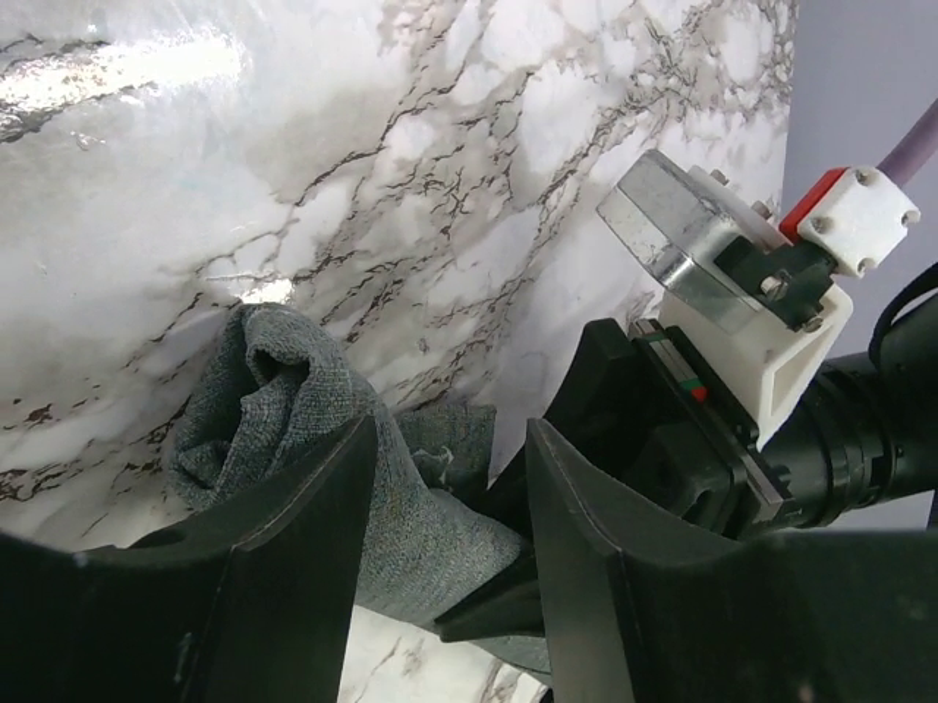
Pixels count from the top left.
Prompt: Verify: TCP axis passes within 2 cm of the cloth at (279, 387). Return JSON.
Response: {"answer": false}

